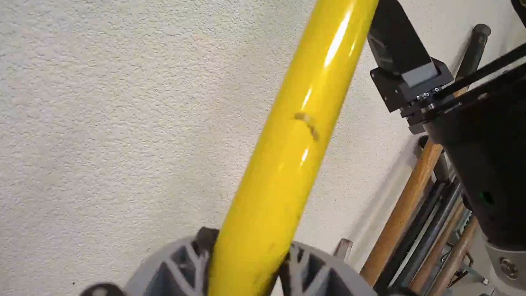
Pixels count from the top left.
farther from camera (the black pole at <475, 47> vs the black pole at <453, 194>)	The black pole at <453, 194>.
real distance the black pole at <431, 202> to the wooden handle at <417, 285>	0.21 m.
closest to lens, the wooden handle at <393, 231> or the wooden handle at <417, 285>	The wooden handle at <393, 231>.
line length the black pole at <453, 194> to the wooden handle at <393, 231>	0.30 m.
